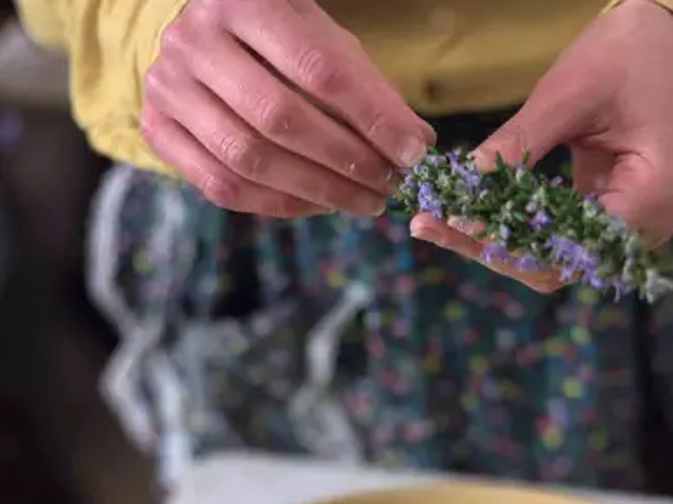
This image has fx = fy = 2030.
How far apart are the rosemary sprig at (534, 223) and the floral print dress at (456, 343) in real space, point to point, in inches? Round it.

about 14 in

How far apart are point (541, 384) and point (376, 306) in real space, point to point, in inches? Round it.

about 4 in

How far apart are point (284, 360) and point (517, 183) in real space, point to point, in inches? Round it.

about 17 in

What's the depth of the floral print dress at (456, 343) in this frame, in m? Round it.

about 1.06 m

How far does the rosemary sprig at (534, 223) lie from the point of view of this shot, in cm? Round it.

about 71 cm

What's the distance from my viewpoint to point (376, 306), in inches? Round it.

about 41 in

